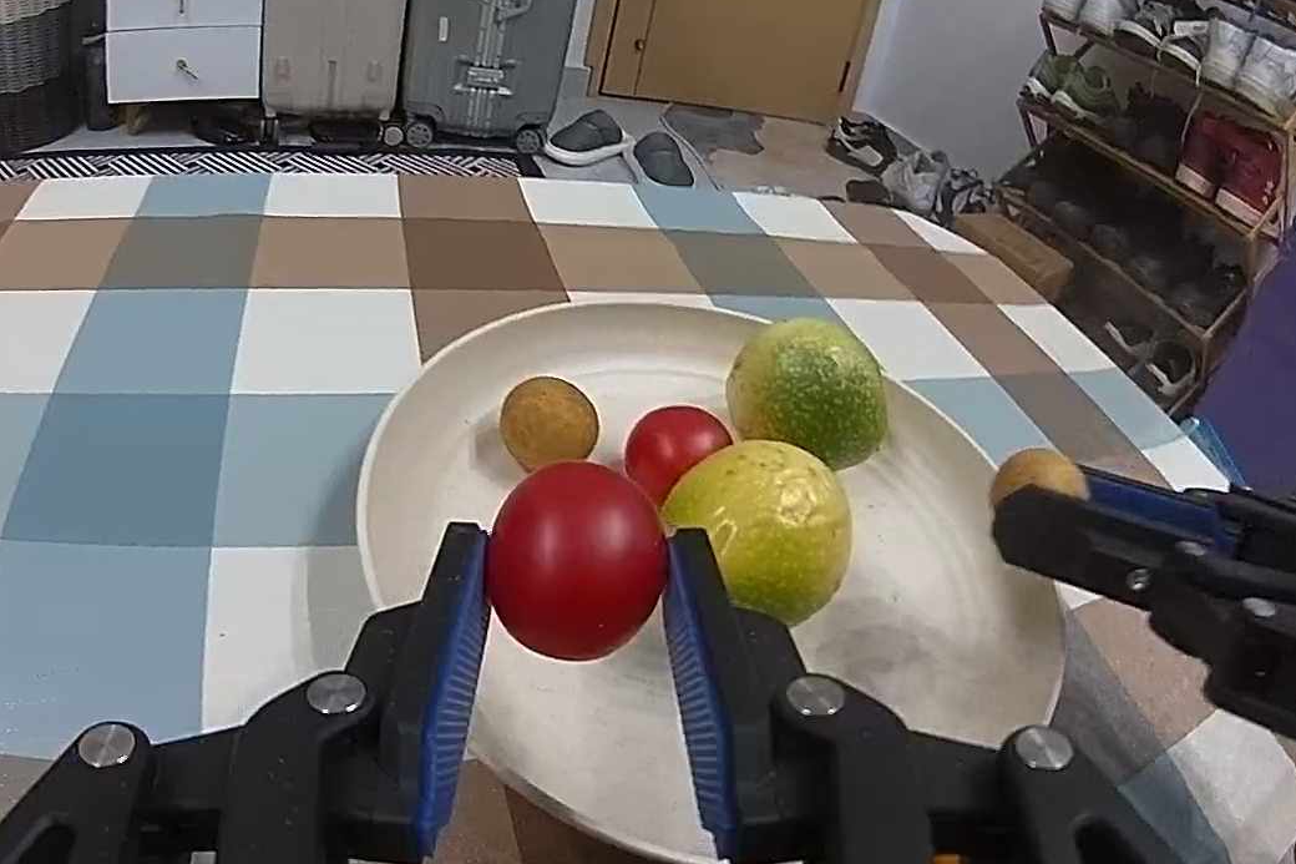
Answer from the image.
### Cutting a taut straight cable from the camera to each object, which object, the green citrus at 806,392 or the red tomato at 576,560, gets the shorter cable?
the red tomato

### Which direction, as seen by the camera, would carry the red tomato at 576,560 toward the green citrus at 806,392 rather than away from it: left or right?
right

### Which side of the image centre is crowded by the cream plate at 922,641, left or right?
right

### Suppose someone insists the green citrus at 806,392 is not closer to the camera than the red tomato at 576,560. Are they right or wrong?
right

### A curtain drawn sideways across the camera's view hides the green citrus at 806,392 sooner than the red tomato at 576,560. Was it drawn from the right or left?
right

